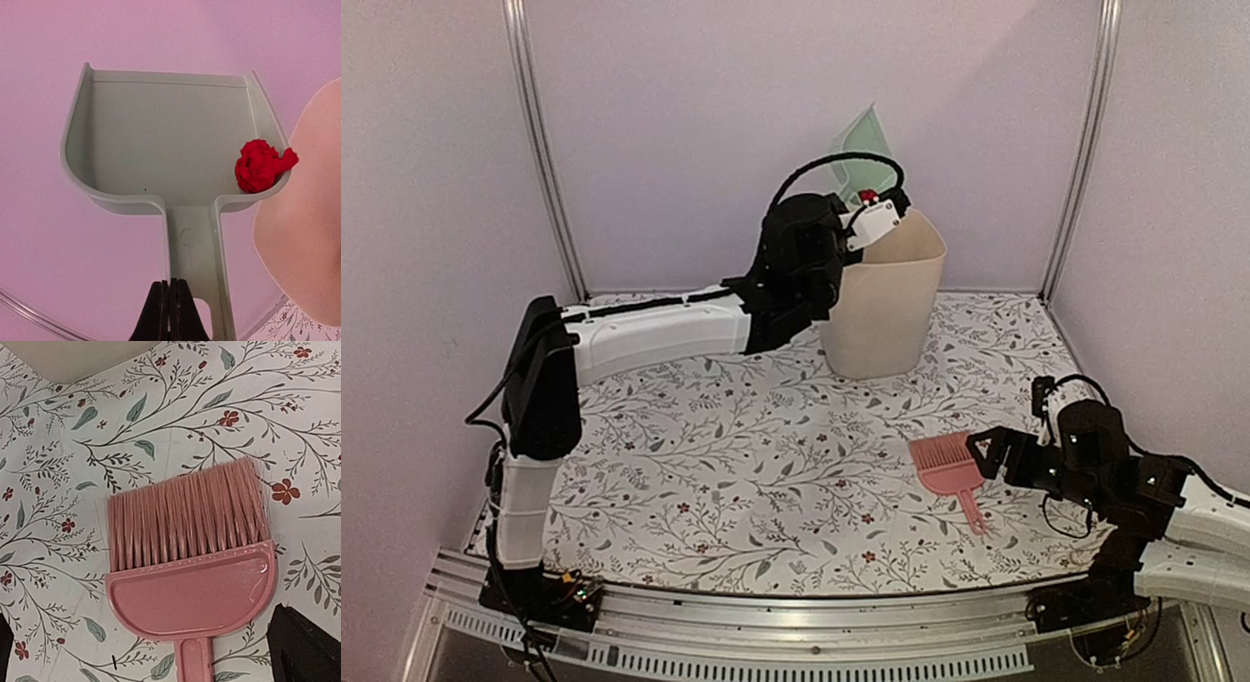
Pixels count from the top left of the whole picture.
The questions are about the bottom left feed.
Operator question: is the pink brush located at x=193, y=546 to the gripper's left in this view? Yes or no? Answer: no
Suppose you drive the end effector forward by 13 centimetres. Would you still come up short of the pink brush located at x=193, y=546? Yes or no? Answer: no
